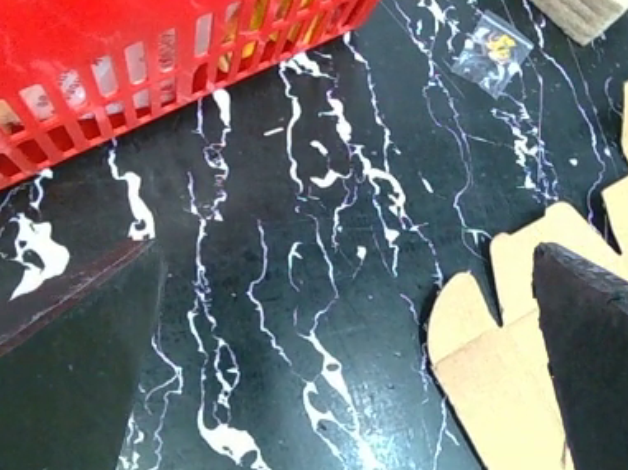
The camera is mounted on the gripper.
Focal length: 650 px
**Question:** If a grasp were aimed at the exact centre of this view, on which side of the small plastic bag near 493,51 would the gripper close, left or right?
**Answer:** left

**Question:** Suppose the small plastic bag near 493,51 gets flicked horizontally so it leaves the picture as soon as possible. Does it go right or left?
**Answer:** right

